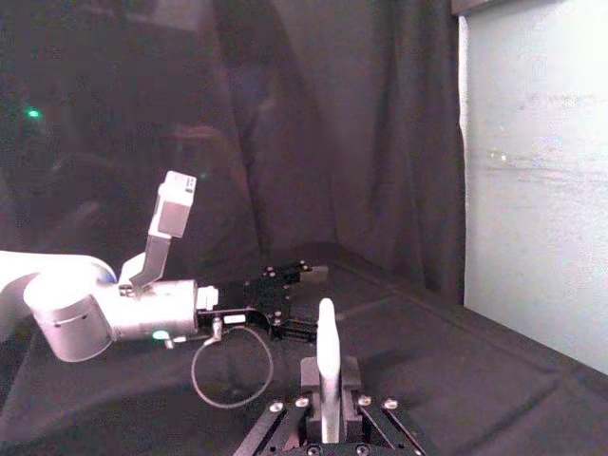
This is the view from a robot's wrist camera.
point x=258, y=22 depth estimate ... 75 cm
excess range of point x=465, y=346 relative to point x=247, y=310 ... 9 cm
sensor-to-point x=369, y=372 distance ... 45 cm
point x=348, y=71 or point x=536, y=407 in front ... point x=536, y=407
